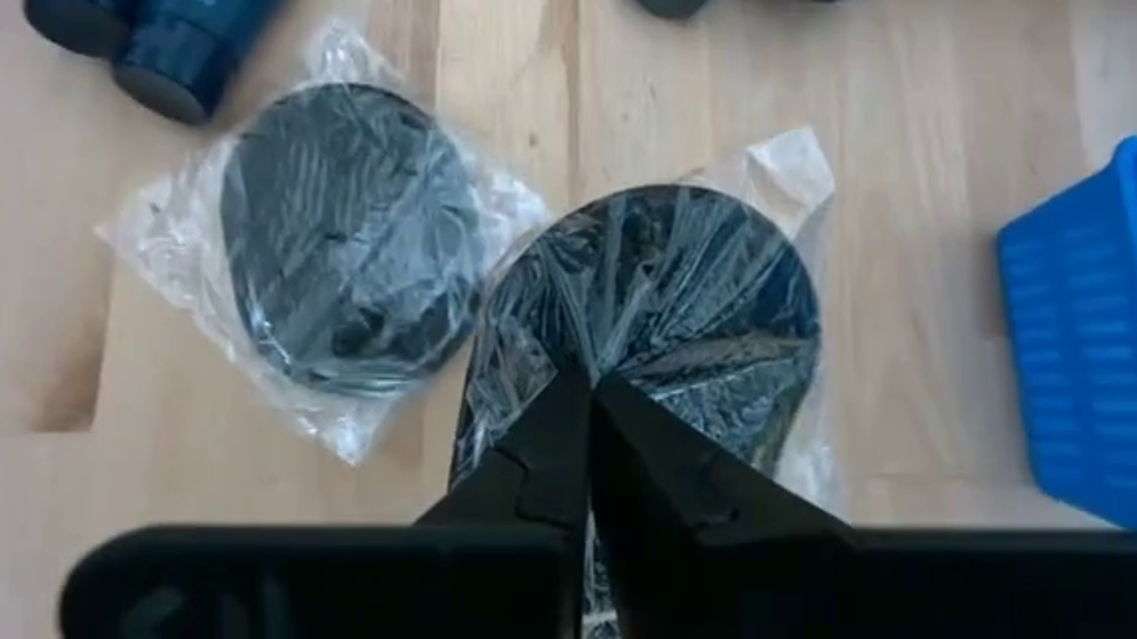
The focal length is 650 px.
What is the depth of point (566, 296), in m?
0.109
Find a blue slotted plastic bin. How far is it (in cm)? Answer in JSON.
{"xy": [1078, 272], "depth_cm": 18.5}
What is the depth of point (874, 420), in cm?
21.4
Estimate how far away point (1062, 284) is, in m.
0.191
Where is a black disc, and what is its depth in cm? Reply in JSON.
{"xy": [348, 200], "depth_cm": 19.4}
